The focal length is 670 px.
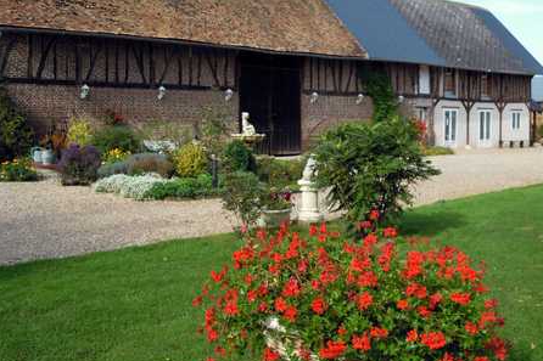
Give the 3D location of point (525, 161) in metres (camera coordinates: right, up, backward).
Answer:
(8.70, 0.67, -22.67)

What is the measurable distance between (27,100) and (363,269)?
16.5 m

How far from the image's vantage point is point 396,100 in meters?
26.5

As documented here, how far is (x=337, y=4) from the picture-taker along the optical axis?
27105mm

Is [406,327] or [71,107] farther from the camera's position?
[71,107]

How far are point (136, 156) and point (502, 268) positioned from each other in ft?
32.0

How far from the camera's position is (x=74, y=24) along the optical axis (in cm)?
1827

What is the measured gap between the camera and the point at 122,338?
5.24 m

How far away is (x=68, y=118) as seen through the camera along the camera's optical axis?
61.3ft

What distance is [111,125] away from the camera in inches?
748

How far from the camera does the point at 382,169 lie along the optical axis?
26.3 feet

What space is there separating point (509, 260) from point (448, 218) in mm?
2713

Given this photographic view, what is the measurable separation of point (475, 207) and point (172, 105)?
11596 mm

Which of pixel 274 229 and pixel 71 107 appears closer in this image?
pixel 274 229

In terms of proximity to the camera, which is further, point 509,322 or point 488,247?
point 488,247

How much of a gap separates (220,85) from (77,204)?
1064cm

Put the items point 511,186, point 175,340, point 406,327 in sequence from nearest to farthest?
point 406,327, point 175,340, point 511,186

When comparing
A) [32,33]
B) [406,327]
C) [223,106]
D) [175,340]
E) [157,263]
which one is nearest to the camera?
[406,327]

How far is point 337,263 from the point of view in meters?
3.74

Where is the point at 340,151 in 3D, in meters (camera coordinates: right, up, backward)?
(0.86, 0.36, -8.34)

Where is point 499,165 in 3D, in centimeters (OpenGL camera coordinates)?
(699, 45, -2028)

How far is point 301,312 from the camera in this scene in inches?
131

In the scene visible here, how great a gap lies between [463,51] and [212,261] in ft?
84.0
